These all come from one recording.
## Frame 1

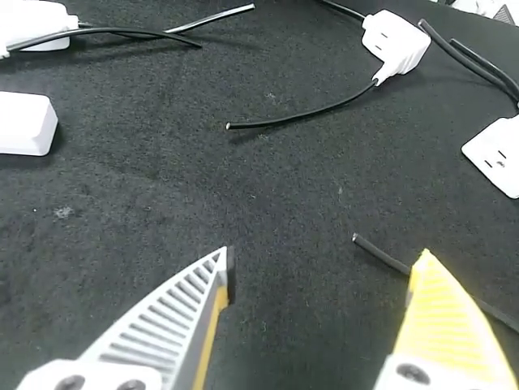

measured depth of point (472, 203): 24.5 cm.
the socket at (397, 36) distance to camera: 28.9 cm.
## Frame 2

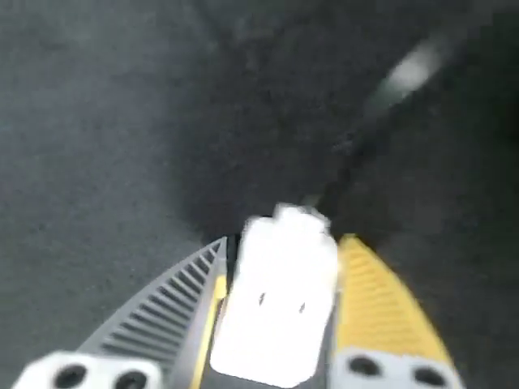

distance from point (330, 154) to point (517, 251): 6.2 cm.
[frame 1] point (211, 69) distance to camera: 26.9 cm.
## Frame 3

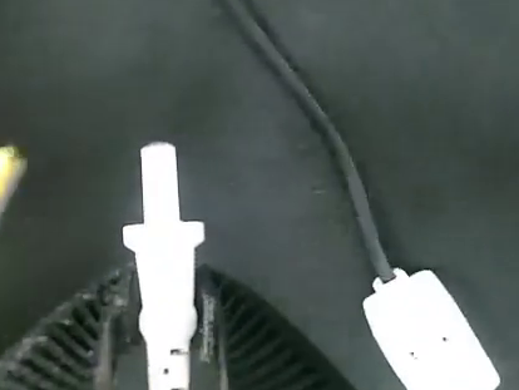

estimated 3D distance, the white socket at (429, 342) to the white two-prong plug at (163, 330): 11.5 cm.
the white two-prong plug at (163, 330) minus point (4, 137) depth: -6.0 cm.
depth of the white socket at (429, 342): 20.2 cm.
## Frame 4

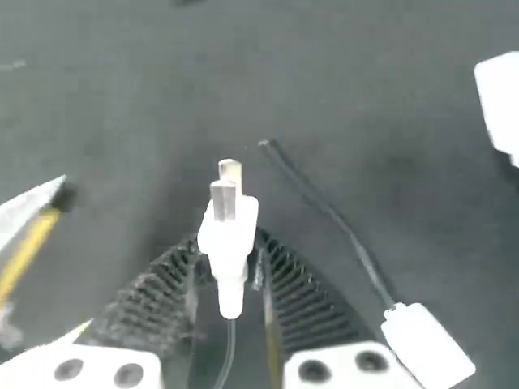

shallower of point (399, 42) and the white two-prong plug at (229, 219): The white two-prong plug at (229, 219).
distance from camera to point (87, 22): 21.0 cm.
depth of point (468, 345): 23.0 cm.
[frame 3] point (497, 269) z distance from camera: 20.9 cm.
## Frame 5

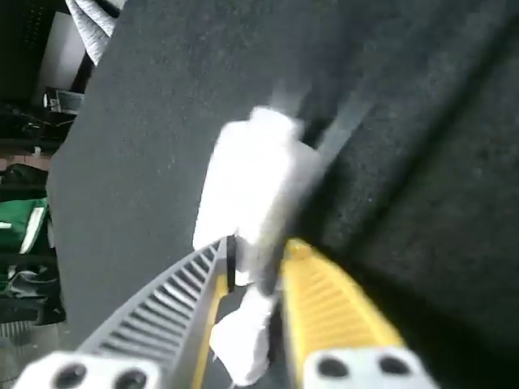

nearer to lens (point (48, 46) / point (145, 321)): Point (145, 321).
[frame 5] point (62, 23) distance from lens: 159.3 cm.
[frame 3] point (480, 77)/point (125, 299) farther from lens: Point (480, 77).
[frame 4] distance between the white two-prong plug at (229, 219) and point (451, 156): 15.4 cm.
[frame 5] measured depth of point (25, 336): 222.0 cm.
